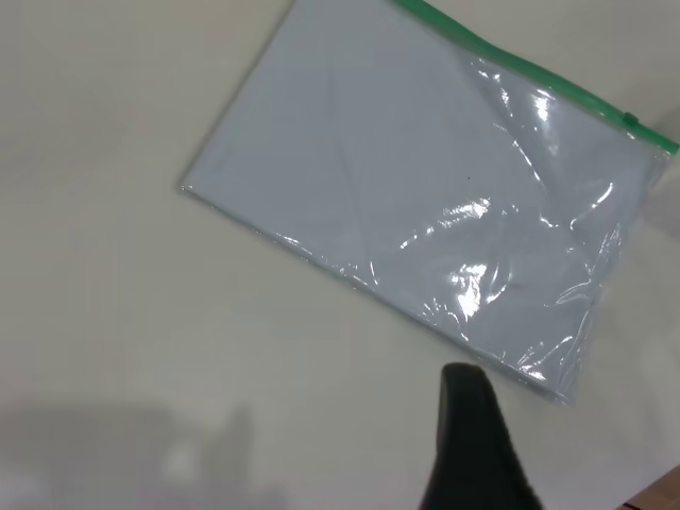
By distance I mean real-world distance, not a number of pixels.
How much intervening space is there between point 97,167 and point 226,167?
82 mm

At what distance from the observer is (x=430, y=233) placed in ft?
1.541

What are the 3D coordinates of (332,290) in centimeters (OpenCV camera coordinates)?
(-1.1, 1.9, 45.0)

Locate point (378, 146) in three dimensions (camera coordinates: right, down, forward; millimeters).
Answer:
(23, -86, 477)

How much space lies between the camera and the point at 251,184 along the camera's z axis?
1.470 ft

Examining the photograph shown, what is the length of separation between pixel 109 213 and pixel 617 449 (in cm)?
39.3

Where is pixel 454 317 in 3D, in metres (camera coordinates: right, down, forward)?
(0.076, 0.039, 0.460)

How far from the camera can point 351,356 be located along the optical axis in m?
0.443

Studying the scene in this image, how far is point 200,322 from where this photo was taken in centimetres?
41.8

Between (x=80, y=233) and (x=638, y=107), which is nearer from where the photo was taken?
(x=80, y=233)

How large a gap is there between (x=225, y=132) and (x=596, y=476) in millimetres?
359

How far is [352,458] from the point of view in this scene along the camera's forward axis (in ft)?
1.406

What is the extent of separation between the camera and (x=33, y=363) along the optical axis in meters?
0.384

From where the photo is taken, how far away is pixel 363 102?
48.1 centimetres

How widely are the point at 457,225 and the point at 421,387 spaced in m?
0.118

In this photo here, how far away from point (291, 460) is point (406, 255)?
160mm

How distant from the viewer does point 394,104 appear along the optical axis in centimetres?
48.4

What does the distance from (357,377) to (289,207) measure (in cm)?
12.6

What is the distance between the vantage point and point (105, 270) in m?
0.408
